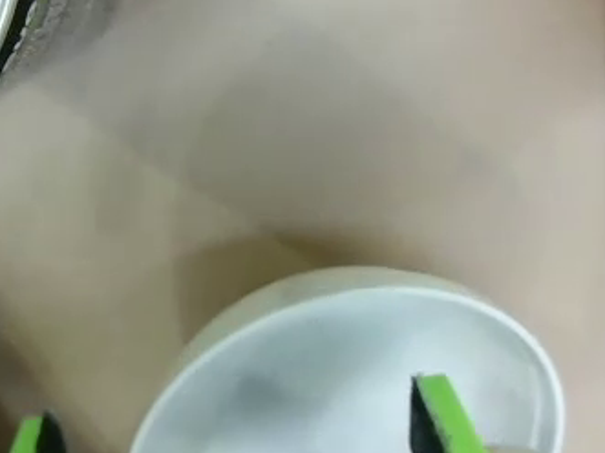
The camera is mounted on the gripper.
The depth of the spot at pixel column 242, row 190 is 17.9 cm.
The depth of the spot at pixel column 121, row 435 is 19.8 cm.
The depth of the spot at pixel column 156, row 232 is 17.6 cm.
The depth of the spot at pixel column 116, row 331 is 18.4 cm.
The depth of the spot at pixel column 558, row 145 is 20.6 cm.
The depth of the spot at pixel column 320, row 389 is 19.6 cm.
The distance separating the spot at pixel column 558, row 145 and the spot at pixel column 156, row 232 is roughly 13.0 cm.
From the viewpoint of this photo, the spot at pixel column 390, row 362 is 19.4 cm away.
